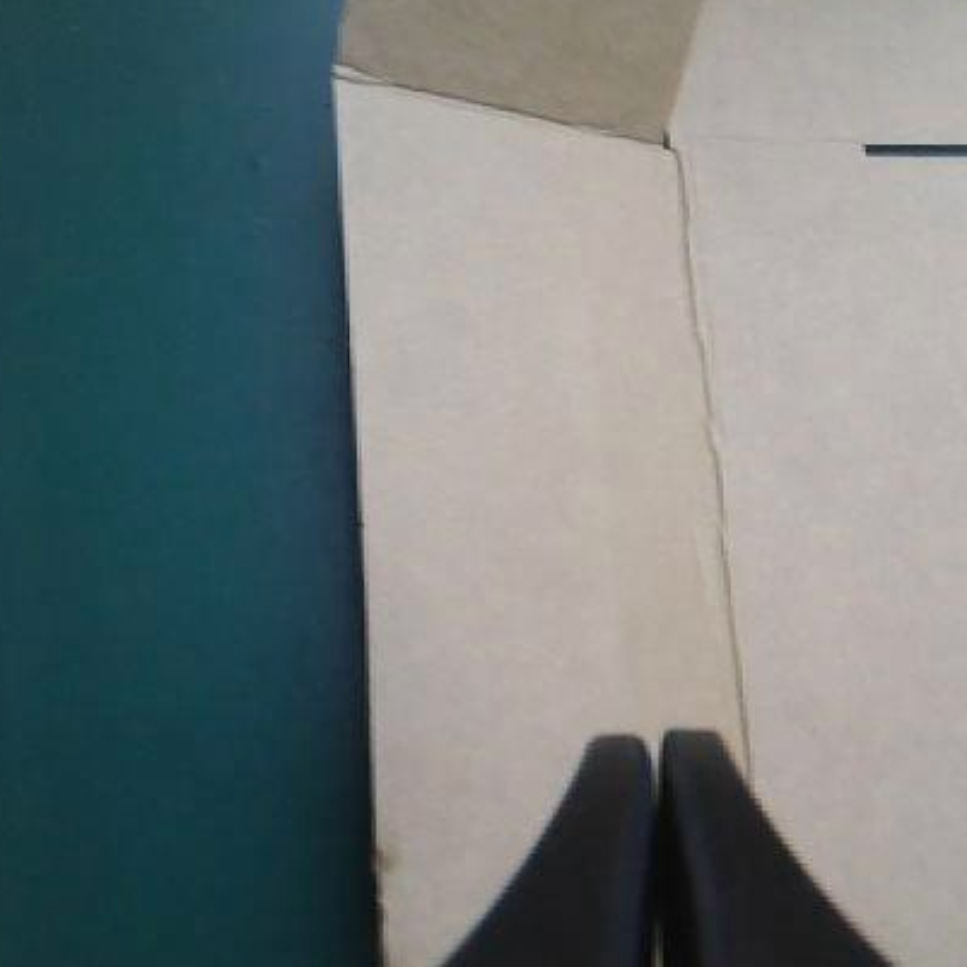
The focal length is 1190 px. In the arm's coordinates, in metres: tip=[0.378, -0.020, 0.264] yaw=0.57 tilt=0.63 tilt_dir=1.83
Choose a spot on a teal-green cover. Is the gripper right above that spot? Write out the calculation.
Teal-green cover: at (131, 917)
Where the gripper would land: (498, 806)
Offset right in the picture ~ -0.083 m
Offset up in the picture ~ -0.023 m
Picture right, in the arm's axes = (cos(yaw), sin(yaw)) = (cos(0.57), sin(0.57)) = (0.842, 0.540)
Picture up, in the arm's axes = (-sin(yaw), cos(yaw)) = (-0.540, 0.842)
Move = offset right * picture right + offset up * picture up = -0.083 * (0.842, 0.540) + (-0.023) * (-0.540, 0.842) = (-0.057, -0.064) m
New position = tip + move = (0.378, -0.020) + (-0.057, -0.064) = (0.321, -0.084) m
Distance to move = sqrt((-0.057)**2 + (-0.064)**2) = 0.086 m
Lined up (within 0.02 m)? 0.086 >= 0.02, so no
